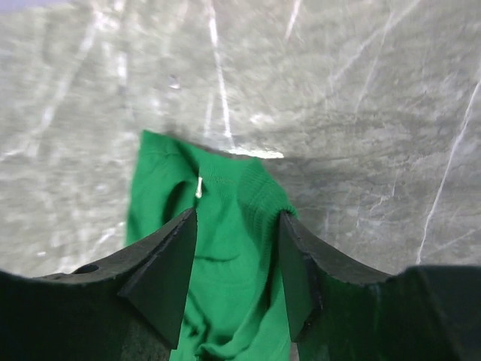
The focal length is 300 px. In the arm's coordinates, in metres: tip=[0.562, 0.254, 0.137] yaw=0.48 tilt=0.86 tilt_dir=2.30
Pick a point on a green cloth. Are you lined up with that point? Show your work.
Green cloth: at (234, 315)
Where the gripper would land if lowered straight down: (278, 194)
Error right in the picture ≈ -0.038 m
Error up in the picture ≈ -0.112 m
Picture right, in the arm's axes = (cos(yaw), sin(yaw)) = (cos(0.48), sin(0.48)) = (0.887, 0.462)
Picture up, in the arm's axes = (-sin(yaw), cos(yaw)) = (-0.462, 0.887)
Move = error right * picture right + error up * picture up = -0.038 * (0.887, 0.462) + (-0.112) * (-0.462, 0.887) = (0.018, -0.117) m
New position = tip + move = (0.562, 0.254) + (0.018, -0.117) = (0.580, 0.137) m
Distance to move = sqrt(0.018^2 + (-0.117)^2) = 0.118 m
Lined up (within 0.02 m)? 0.118 >= 0.02, so no
